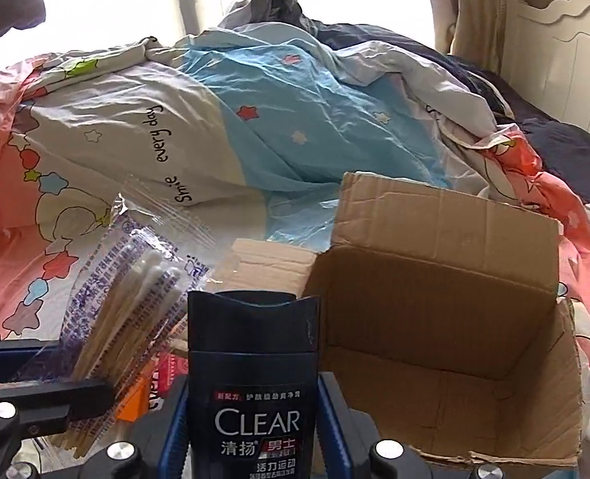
Tell me the distance between the camera and the spot at (62, 207). Give it in cm. -> 61.8 centimetres
Could you estimate how far the spot at (243, 309) is from the camera, in cm? -> 10.1 centimetres
how far away is the spot at (62, 137) from the camera in this shot
Give it in cm. -> 54.5 centimetres
Please report the distance between the lens and the spot at (409, 48). Give it in cm. -> 61.5 centimetres
What margin of depth does the spot at (73, 174) have over the spot at (544, 301), in cm? -> 31.3 centimetres
From the camera, how far is the spot at (121, 119), in cm? -> 56.2 centimetres
